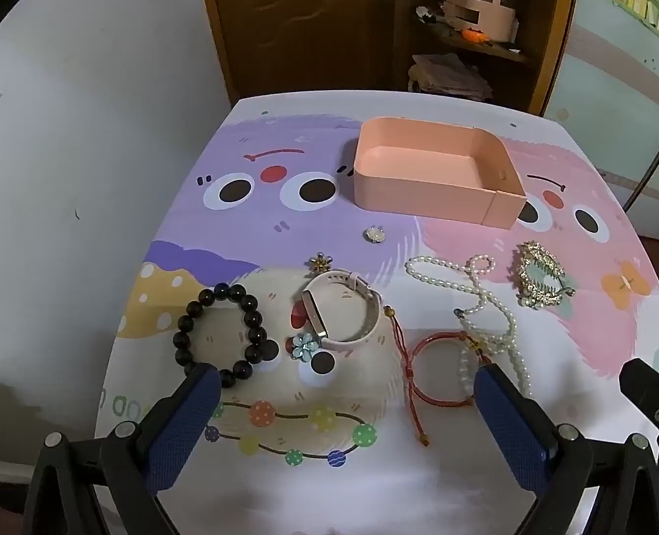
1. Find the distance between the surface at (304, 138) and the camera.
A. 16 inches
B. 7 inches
A
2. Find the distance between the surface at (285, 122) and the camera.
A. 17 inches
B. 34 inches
A
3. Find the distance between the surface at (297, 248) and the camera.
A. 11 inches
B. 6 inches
A
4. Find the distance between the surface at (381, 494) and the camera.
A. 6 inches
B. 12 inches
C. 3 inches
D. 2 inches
A
